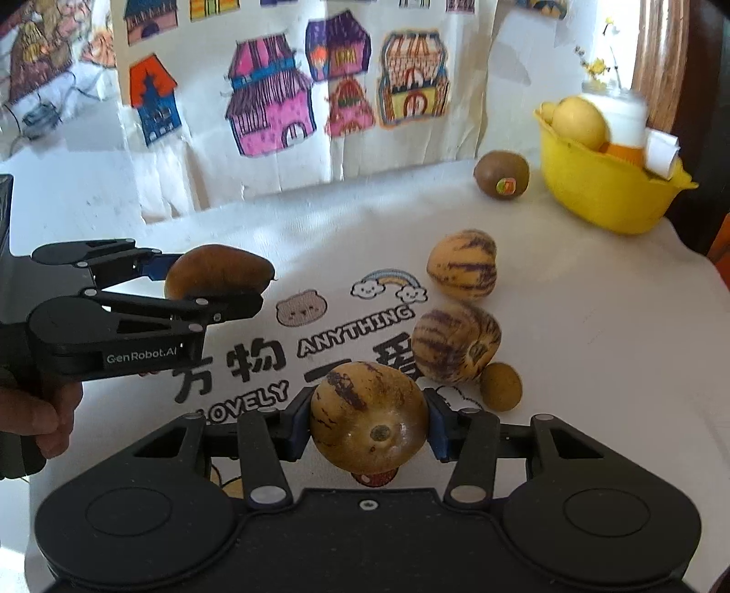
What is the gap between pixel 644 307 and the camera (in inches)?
9.43

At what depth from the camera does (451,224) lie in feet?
1.05

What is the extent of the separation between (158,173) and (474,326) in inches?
11.21

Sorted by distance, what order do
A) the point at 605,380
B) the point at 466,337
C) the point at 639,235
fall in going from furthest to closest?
the point at 639,235 > the point at 605,380 > the point at 466,337

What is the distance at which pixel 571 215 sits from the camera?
333mm

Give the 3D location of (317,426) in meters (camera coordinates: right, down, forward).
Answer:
(-0.018, 0.038, 0.112)

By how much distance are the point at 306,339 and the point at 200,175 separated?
0.586 feet

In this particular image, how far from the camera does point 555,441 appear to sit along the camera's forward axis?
78 millimetres

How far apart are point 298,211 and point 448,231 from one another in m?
0.15

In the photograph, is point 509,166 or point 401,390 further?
point 509,166

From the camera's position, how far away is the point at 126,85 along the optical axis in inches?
6.87

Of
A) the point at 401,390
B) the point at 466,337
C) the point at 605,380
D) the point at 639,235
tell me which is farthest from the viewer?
the point at 639,235

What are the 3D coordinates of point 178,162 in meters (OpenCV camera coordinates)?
(-0.168, -0.135, 0.245)

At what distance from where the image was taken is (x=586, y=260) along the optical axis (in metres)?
0.28

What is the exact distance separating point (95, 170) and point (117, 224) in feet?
0.20

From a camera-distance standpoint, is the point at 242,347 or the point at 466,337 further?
the point at 242,347

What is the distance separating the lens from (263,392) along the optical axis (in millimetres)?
207

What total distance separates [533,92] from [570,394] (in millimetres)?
370

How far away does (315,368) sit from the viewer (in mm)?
219

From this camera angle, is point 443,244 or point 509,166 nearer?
point 443,244

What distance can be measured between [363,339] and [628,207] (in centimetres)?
30.2

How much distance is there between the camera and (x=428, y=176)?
14.46 inches

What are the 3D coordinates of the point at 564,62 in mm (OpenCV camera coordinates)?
(255, -330, 297)
